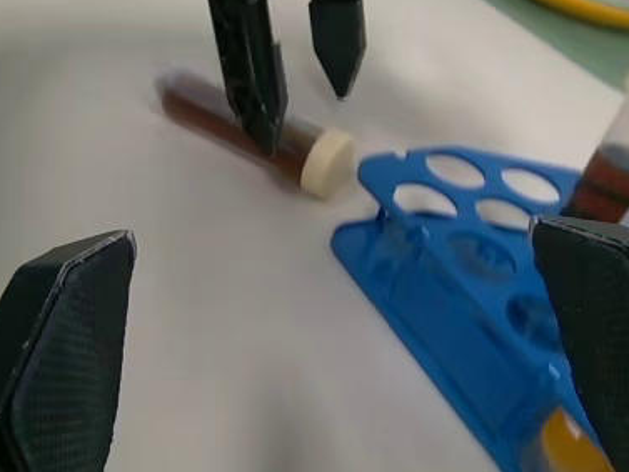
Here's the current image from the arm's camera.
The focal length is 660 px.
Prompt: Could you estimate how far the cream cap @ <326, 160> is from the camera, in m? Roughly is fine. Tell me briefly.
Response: Close to 0.30 metres.

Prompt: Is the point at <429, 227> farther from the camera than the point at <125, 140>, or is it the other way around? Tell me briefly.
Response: Probably the point at <125, 140>.

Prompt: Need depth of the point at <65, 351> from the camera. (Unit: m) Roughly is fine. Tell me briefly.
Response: Close to 0.07 metres.

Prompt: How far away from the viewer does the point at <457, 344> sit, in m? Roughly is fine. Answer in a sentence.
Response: It's about 0.24 metres away.

